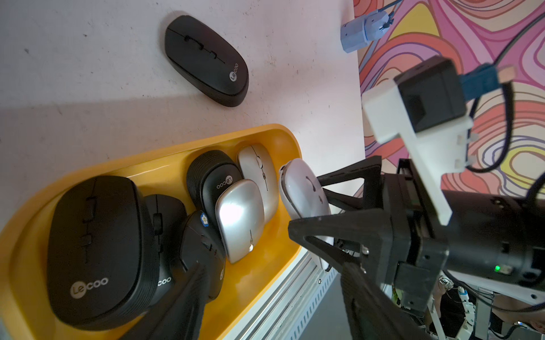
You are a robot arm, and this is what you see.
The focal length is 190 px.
camera-nearest of the white mouse located at (254, 159) and the black mouse located at (203, 57): the black mouse
the white mouse located at (254, 159) to the black mouse located at (203, 57) straight line: 12.0 cm
width of the black mouse located at (203, 57) in scene: 5.8 cm
